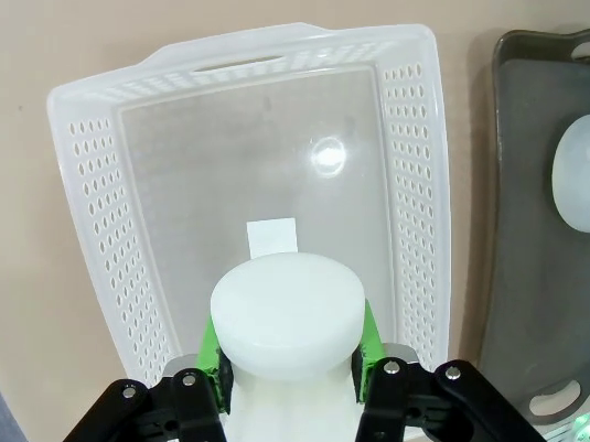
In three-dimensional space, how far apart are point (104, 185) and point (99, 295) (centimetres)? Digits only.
7.0
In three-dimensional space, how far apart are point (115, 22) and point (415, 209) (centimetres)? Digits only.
24.1
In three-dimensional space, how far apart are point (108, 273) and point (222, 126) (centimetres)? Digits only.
12.2
